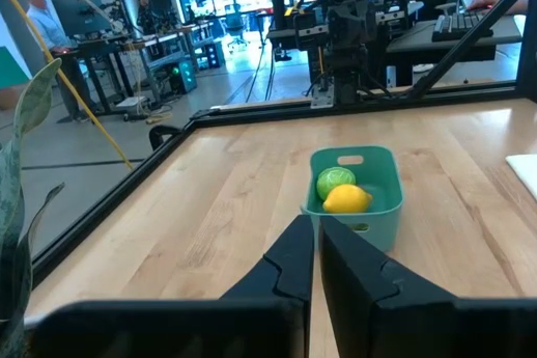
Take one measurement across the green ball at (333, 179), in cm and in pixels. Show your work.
Real size: about 4.9 cm
Edge pixels: (316, 189), (350, 170)
Size in the image = sqrt((350 - 316)^2 + (189 - 170)^2) = 39 px
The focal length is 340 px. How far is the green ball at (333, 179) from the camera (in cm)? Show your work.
Distance from the camera = focal length * real size / size in the image = 340 * 4.9 / 39 = 42.7 cm
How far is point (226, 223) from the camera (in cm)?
43.4
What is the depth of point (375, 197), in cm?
42.7
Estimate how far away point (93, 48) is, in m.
3.85
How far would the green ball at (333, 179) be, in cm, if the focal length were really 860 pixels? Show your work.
Distance from the camera = focal length * real size / size in the image = 860 * 4.9 / 39 = 108.1 cm
